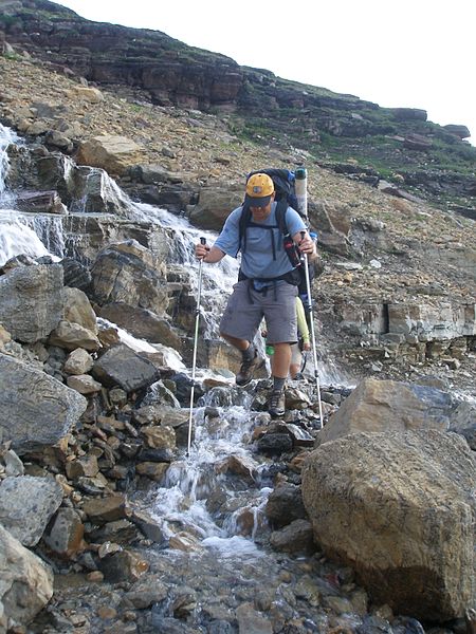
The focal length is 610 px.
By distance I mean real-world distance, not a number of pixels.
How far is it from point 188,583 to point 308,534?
2.90 ft

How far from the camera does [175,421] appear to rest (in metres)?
5.76

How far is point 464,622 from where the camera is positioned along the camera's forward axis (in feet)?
11.5

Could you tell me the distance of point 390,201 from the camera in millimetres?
26359

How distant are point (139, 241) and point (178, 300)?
2.01 meters

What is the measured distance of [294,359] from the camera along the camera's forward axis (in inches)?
266

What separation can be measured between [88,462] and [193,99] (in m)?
43.0

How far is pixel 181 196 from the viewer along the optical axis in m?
16.7

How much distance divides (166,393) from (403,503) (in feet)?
10.7

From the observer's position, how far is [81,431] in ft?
16.7

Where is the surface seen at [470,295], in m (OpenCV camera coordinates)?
(6.37, -0.59, 16.69)

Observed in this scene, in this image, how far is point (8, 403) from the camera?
4.39 metres

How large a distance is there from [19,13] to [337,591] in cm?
5515

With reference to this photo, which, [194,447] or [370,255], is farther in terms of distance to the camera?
[370,255]

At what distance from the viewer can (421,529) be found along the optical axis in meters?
3.48

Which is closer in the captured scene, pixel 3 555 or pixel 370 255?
pixel 3 555

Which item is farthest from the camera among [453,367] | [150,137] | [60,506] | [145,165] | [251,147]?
[251,147]

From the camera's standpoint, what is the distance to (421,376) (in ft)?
42.4

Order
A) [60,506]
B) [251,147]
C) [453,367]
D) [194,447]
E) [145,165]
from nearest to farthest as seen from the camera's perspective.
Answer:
[60,506], [194,447], [453,367], [145,165], [251,147]

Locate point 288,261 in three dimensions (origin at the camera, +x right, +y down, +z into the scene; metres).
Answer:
(0.49, -0.54, 5.96)

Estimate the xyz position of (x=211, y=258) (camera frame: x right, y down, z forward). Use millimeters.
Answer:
(-271, -589, 6105)

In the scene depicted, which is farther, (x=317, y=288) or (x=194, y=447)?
(x=317, y=288)

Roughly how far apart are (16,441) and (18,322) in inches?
67.1
